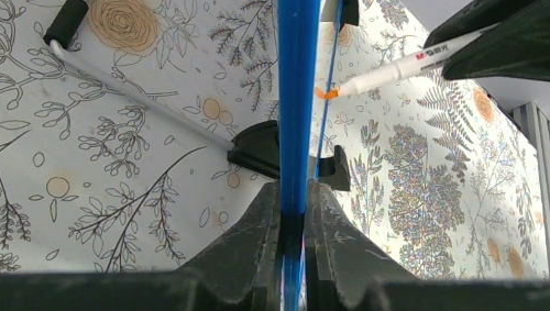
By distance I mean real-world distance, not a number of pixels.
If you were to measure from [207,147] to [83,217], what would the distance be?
0.244 ft

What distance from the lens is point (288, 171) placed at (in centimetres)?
10.0

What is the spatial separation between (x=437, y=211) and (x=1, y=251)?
308mm

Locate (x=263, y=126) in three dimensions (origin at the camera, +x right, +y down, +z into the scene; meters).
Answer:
(-0.006, -0.017, 0.277)

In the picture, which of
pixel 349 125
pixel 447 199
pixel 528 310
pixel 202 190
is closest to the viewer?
pixel 528 310

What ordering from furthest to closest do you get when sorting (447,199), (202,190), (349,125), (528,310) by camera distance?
1. (447,199)
2. (349,125)
3. (202,190)
4. (528,310)

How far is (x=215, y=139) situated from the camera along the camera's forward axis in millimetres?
261

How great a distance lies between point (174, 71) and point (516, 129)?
45.9 centimetres

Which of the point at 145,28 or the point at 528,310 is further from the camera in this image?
the point at 145,28

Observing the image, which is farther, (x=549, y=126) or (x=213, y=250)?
(x=549, y=126)

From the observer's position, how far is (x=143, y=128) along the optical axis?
23.6 centimetres

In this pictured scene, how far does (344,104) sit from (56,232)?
21.8cm

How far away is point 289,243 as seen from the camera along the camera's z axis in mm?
115

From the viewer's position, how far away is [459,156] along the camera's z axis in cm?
43.7

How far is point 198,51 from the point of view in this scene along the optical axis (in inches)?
10.81

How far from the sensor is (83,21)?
234mm

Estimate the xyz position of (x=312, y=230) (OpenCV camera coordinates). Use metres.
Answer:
(0.008, 0.016, 0.102)

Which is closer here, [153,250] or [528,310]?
[528,310]

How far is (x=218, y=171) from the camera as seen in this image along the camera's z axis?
0.843 ft

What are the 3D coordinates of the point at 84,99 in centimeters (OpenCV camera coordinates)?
(-8.7, -2.6, 22.2)

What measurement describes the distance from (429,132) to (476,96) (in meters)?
0.136

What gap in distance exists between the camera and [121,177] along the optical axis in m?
0.222

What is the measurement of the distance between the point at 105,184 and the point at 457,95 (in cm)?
38.3
